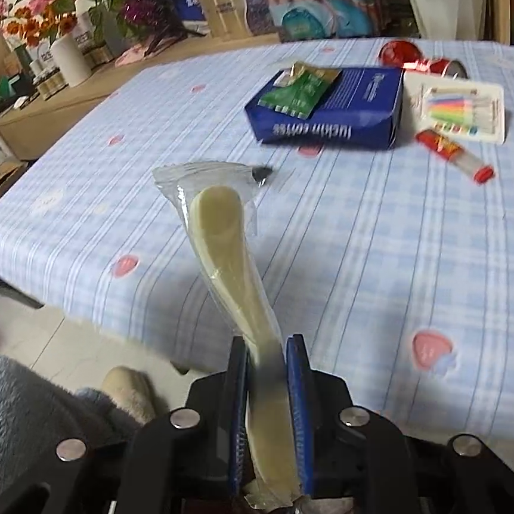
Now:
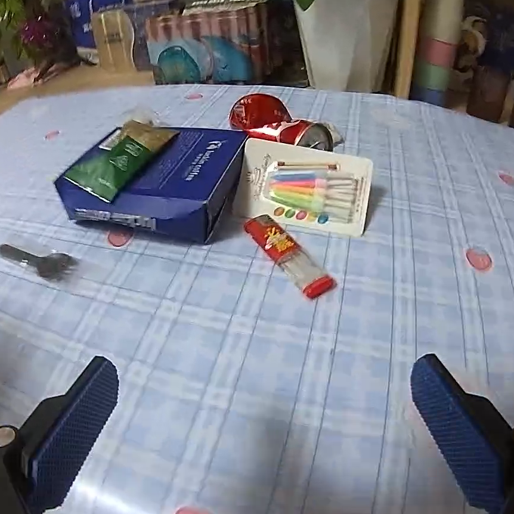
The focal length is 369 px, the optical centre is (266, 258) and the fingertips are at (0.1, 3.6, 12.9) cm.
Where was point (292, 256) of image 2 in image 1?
[459, 154]
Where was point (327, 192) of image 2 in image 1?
[473, 110]
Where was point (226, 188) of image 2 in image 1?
[399, 107]
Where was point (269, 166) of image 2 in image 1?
[425, 92]
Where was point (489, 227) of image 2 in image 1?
out of view
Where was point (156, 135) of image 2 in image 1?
[326, 71]
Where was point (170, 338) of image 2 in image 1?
[380, 215]
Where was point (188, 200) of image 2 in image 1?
[375, 112]
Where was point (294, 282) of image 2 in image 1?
[465, 173]
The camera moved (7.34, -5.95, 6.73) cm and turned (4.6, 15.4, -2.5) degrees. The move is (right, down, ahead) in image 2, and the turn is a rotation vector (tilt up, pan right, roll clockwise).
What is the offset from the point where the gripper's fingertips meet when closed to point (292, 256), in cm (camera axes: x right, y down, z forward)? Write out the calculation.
In image 1: (459, 154)
Lens distortion: too large to triangulate
Depth ≈ 26.3 cm
Right of the camera = (x - centre x) * depth / focal length = (292 - 266) * 26.3 / 369 = 1.9 cm
Down from the camera = (y - centre y) * depth / focal length = (256 - 258) * 26.3 / 369 = -0.1 cm
Offset = (right, down, depth) - fingertips = (1.9, -0.1, 26.3) - (0.1, 3.6, 12.9) = (1.8, -3.7, 13.4) cm
Is that point where the fingertips would close? no
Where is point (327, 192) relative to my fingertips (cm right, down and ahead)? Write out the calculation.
In image 1: (473, 110)
Lens distortion: too large to triangulate
Depth ≈ 28.8 cm
Right of the camera ≈ 4.9 cm
Down from the camera ≈ -5.3 cm
Offset = (right, down, depth) - fingertips = (4.9, -5.3, 28.8) - (0.1, 3.6, 12.9) = (4.8, -8.9, 15.9) cm
Is that point where the fingertips would close? no
